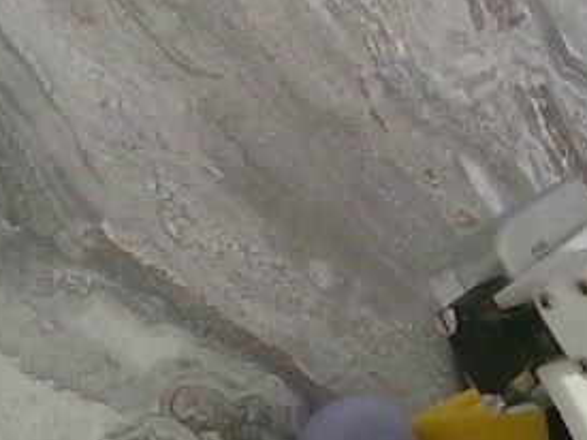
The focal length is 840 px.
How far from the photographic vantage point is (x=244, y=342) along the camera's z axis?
0.269 metres

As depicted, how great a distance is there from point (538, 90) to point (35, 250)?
0.983ft

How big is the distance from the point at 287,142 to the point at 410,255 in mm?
69

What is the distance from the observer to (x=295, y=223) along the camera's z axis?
0.301 metres

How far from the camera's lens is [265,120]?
30.8 centimetres

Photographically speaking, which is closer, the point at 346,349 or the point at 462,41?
the point at 346,349

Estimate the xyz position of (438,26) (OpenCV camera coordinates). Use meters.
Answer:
(0.068, -0.091, 0.403)

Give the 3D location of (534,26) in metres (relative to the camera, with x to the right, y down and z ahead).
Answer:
(0.129, -0.104, 0.464)

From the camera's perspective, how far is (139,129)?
0.882ft

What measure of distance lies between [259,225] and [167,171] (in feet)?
0.127

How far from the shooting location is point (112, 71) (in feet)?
0.883

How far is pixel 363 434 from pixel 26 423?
0.345 feet

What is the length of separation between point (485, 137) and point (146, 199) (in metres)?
0.193

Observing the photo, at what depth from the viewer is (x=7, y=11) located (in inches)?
9.86

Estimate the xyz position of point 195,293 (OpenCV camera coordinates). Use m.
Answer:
(-0.031, 0.023, 0.263)

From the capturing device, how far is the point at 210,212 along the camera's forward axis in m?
0.277

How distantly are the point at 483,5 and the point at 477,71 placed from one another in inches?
1.84

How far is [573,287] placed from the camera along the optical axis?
0.532 ft

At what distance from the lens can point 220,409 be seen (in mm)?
255
